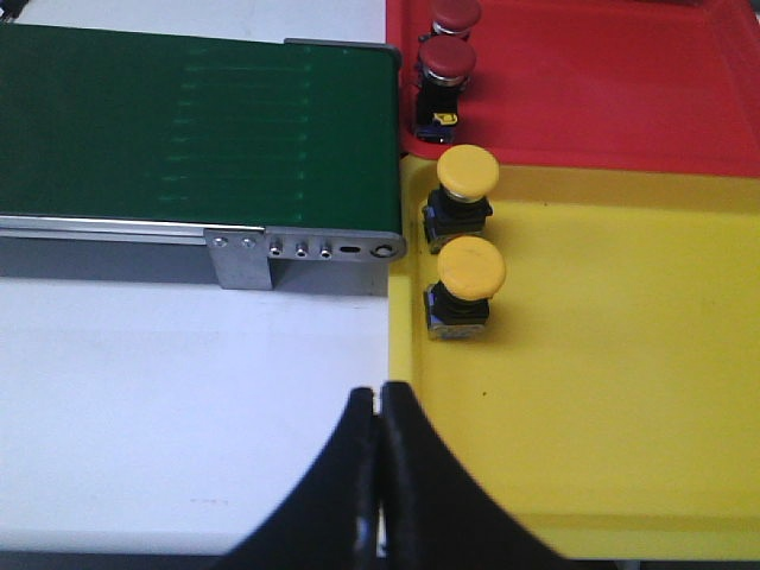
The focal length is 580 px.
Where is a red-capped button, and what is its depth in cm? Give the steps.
Position in the image: (447, 56)
Opposite edges: (419, 57), (475, 57)
Span in pixels = 475 - 419 = 56 px
Physical span ≈ 3.7 cm
Distance from the camera = focal length × physical span / span in pixels = 580 × 3.7 / 56 = 38.3 cm
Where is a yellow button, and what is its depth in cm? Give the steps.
Position in the image: (470, 266)
Opposite edges: (438, 268), (505, 268)
Span in pixels = 505 - 438 = 67 px
Physical span ≈ 3.6 cm
Distance from the camera = focal length × physical span / span in pixels = 580 × 3.6 / 67 = 31.2 cm
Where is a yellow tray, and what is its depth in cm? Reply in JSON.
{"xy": [600, 409], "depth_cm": 35.7}
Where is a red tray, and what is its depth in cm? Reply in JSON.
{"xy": [602, 83], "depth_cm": 50.0}
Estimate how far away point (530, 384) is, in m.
0.362
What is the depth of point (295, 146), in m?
0.356
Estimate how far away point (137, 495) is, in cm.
31.7
